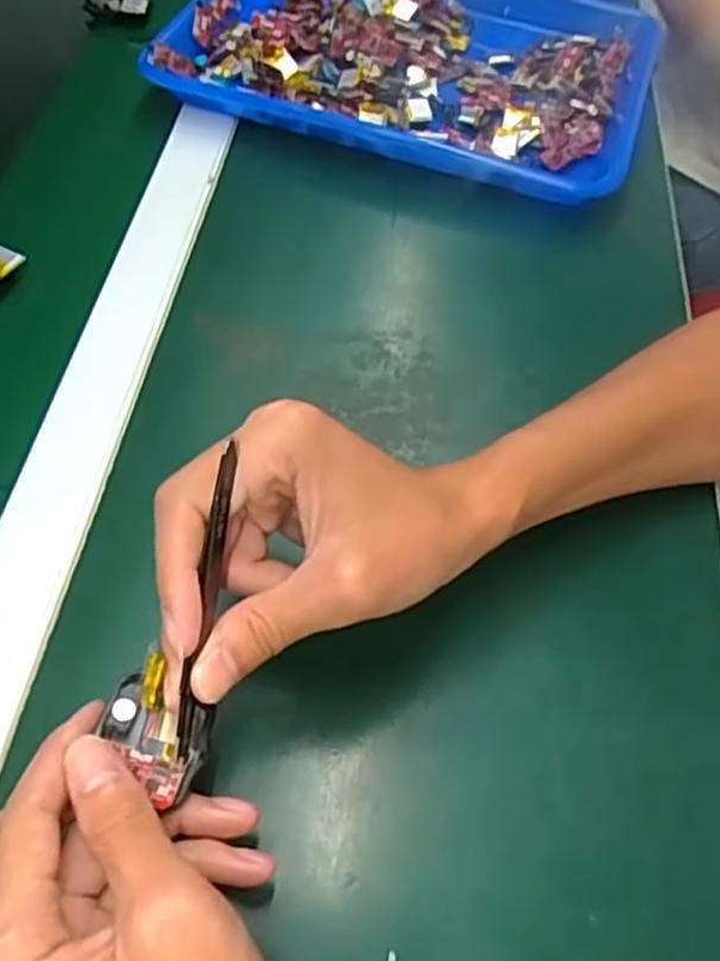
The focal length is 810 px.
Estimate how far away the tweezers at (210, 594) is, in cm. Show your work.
Opposite edges: (228, 441), (200, 753)
Physical span parallel to the image plane: about 10.3 cm
Span in the image = sqrt((228 - 200)^2 + (753 - 441)^2) = 313 px
Distance from the camera = focal length * physical span / span in the image = 810 * 10.3 / 313 = 26.7 cm
